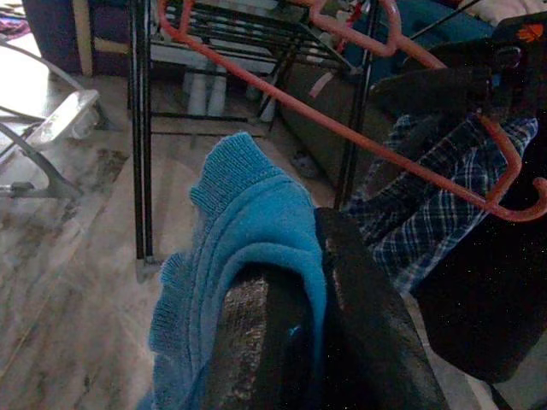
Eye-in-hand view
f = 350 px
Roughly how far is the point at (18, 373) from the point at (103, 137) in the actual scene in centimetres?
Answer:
about 76.0 centimetres
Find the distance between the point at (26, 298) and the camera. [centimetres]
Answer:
about 71.2 centimetres
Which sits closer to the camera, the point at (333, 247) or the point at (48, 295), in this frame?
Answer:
the point at (333, 247)
